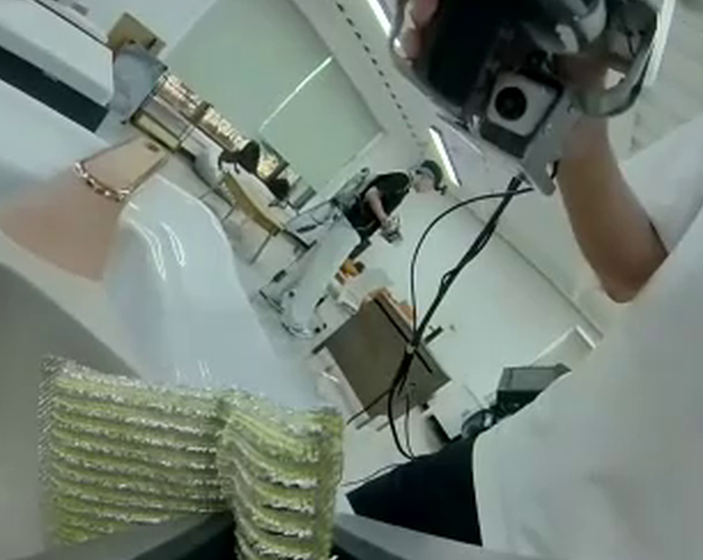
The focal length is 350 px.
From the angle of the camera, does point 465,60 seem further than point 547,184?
No

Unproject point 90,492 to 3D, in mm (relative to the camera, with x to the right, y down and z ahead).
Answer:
(-80, 66, 76)

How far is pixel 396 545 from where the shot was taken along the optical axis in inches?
2.66

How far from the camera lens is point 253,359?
0.181m

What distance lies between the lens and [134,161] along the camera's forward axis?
0.576ft

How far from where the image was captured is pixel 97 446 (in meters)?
0.078

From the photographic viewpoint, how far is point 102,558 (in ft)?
0.157

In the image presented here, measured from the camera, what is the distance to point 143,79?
306.5 centimetres

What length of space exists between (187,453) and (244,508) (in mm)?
25

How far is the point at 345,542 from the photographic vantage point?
70mm

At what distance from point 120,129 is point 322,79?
298.2 cm

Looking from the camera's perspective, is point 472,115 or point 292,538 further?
point 472,115

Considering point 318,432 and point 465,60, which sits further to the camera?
point 465,60

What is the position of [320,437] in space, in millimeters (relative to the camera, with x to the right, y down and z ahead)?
(-6, 37, 77)

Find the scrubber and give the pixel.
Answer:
(152, 455)

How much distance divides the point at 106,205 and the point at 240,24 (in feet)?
16.077

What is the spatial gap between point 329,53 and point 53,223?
553.2cm

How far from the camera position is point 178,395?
0.089 meters
